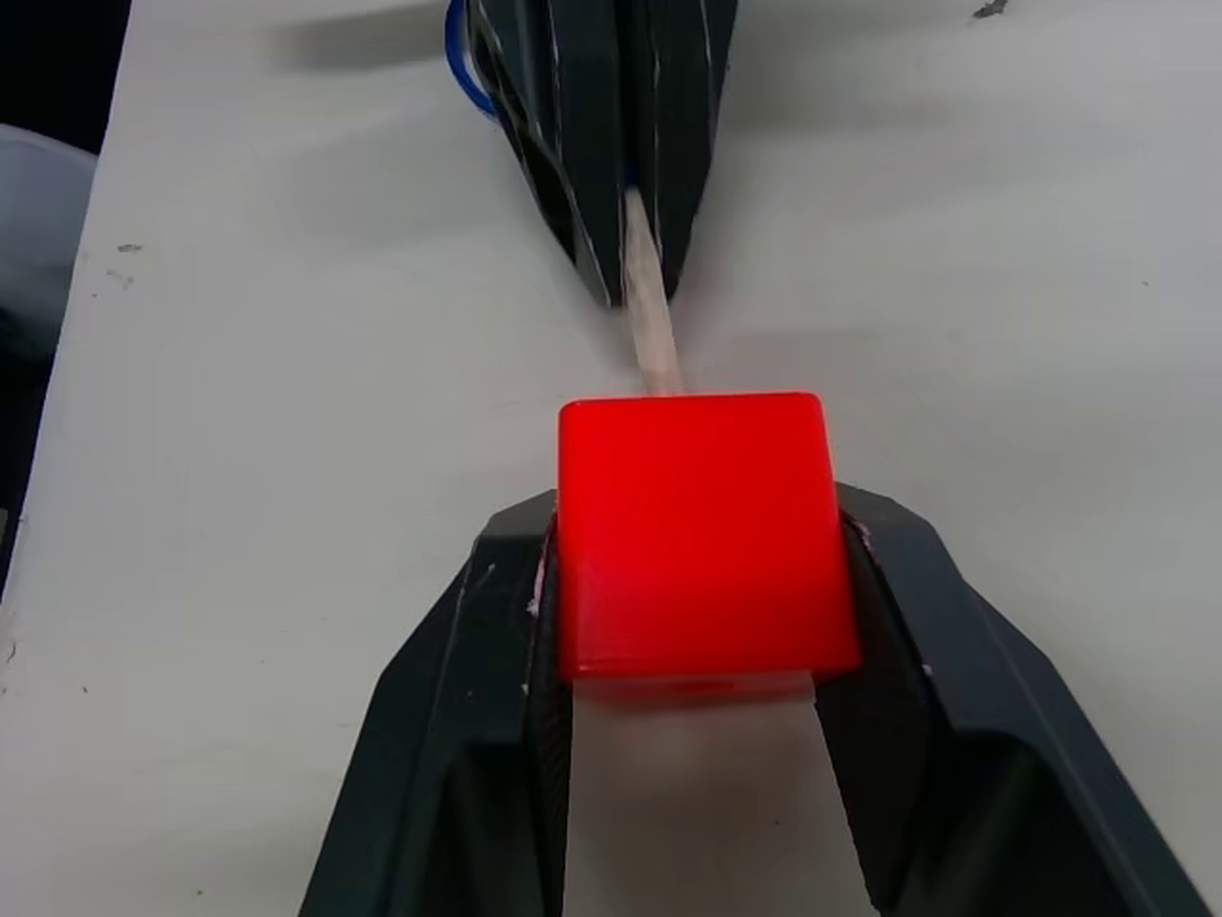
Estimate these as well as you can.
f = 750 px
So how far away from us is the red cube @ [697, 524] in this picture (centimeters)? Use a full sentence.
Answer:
The red cube @ [697, 524] has a depth from the camera of 7.5 centimeters.
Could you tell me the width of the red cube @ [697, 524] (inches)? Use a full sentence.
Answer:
For the red cube @ [697, 524], the width is 1.1 inches.
